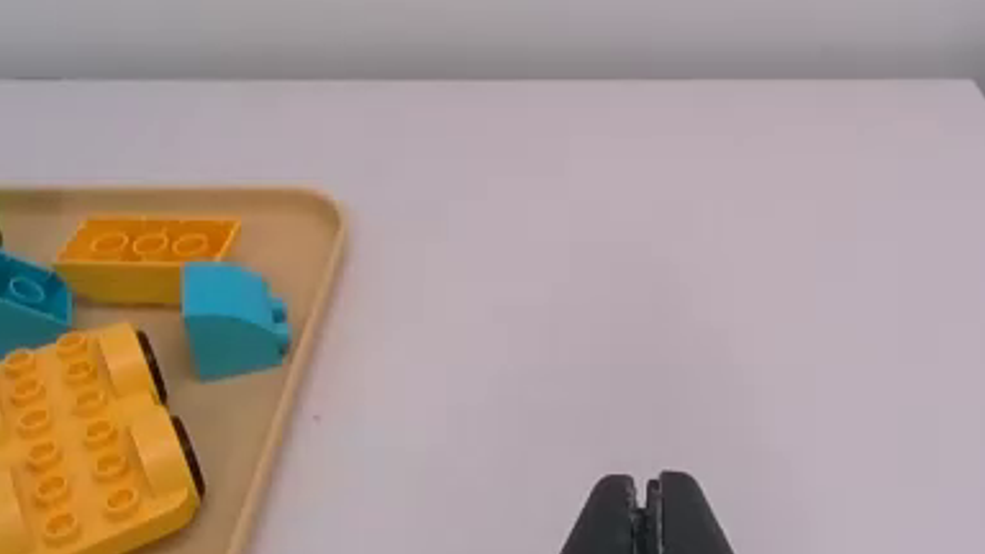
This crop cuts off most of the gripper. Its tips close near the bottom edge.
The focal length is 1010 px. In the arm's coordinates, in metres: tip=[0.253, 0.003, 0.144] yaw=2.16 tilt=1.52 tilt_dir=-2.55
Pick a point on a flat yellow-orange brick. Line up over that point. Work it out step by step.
Flat yellow-orange brick: at (150, 255)
Spot straight below the gripper: below the picture
Error right in the picture ≈ -0.189 m
Error up in the picture ≈ 0.256 m
Picture right, in the arm's axes = (cos(yaw), sin(yaw)) = (cos(2.16), sin(2.16)) = (-0.556, 0.831)
Picture up, in the arm's axes = (-sin(yaw), cos(yaw)) = (-0.831, -0.556)
Move = error right × picture right + error up × picture up = -0.189 × (-0.556, 0.831) + 0.256 × (-0.831, -0.556) = (-0.108, -0.299) m
New position = tip + move = (0.253, 0.003) + (-0.108, -0.299) = (0.145, -0.296) m
Distance to move = √((-0.108)² + (-0.299)²) = 0.318 m
Lined up before the move (within 0.02 m)? 0.318 ≥ 0.02, so no
